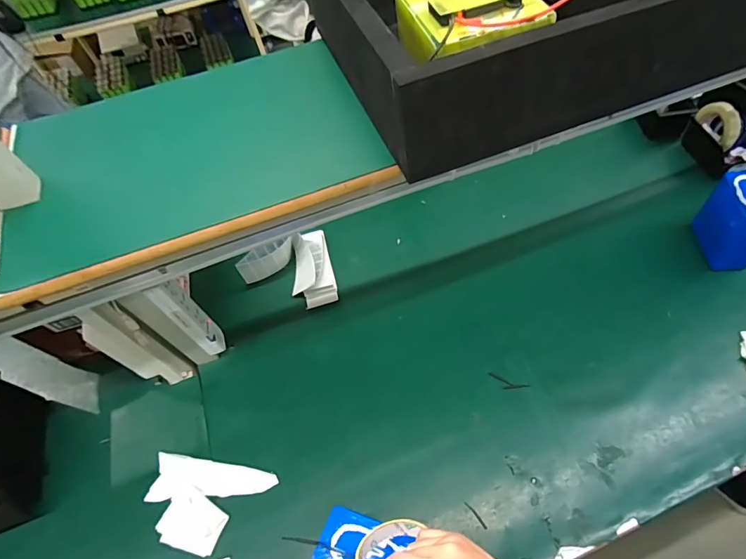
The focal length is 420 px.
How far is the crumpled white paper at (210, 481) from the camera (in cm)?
70.7
